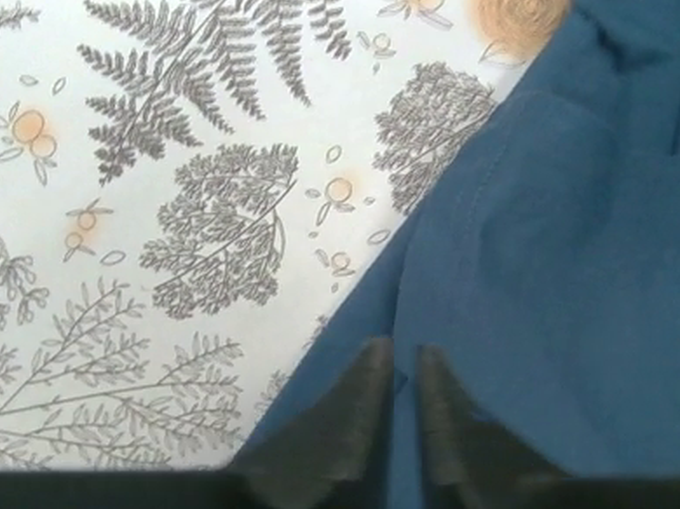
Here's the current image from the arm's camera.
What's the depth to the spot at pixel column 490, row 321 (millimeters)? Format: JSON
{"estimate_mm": 217}

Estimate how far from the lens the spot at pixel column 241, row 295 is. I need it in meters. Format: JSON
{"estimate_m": 0.255}

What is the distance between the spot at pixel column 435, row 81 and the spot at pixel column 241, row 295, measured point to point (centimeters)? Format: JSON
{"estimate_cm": 10.6}

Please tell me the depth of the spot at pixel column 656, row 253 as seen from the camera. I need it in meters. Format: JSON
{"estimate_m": 0.221}

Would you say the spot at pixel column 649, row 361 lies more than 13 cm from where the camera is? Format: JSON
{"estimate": true}

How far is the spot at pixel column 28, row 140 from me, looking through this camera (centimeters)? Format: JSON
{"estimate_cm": 27.2}

